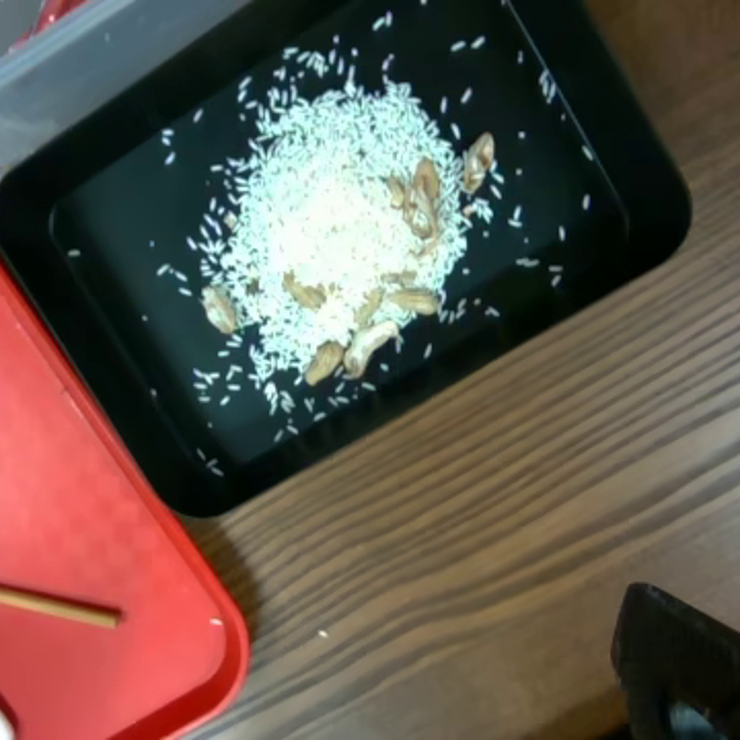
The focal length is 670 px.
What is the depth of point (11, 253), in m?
0.313
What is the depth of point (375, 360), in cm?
33.5
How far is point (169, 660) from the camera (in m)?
0.367
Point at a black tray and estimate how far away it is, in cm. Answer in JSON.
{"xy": [91, 202], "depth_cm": 33.9}
